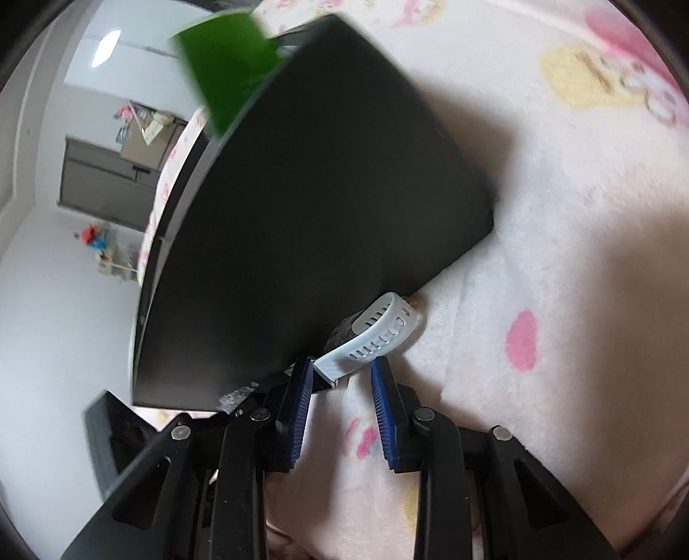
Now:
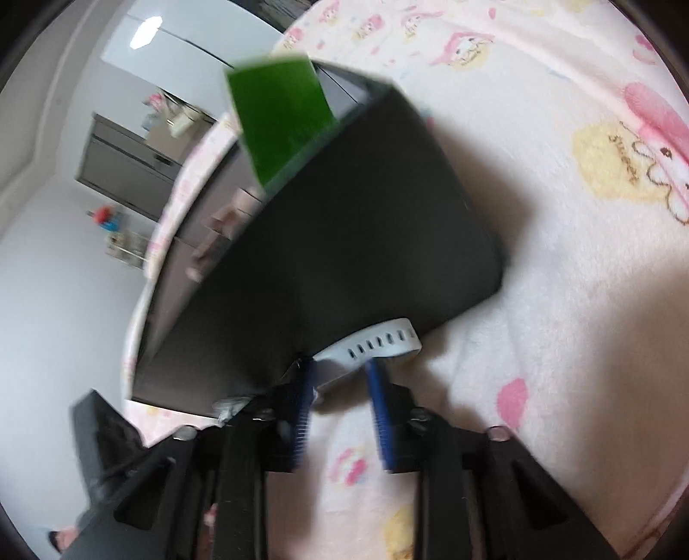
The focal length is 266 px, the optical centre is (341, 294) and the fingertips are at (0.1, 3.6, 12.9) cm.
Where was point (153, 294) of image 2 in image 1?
[141, 295]
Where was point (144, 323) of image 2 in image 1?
[136, 326]
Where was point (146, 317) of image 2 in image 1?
[137, 320]
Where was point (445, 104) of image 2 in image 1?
[411, 59]
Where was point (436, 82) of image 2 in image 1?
[400, 41]
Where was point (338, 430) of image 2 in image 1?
[344, 402]
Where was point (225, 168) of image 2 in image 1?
[199, 159]
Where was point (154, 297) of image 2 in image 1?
[142, 298]
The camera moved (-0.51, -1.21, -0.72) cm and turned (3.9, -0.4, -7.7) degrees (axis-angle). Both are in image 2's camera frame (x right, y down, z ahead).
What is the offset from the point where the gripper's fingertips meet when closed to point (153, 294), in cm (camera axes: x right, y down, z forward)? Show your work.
Same point in image 1: (141, 295)
Lens distortion: too large to triangulate
Depth by eye ≈ 26.6 cm
Right of the camera ≈ -22.9 cm
Down from the camera ≈ -0.1 cm
Offset = (right, down, depth) - fingertips = (-22.9, -0.1, 26.6) - (0.1, 3.6, 12.9) = (-23.0, -3.7, 13.7) cm
If I closed now, would that point be between the fingertips? no
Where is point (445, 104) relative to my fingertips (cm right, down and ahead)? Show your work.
Same point in image 1: (411, 59)
Lens distortion: too large to triangulate
Depth by eye ≈ 14.2 cm
Right of the camera ≈ 7.4 cm
Down from the camera ≈ -13.4 cm
Offset = (right, down, depth) - fingertips = (7.4, -13.4, 14.2) - (0.1, 3.6, 12.9) = (7.3, -17.0, 1.3) cm
If I closed now, would that point be between the fingertips? no
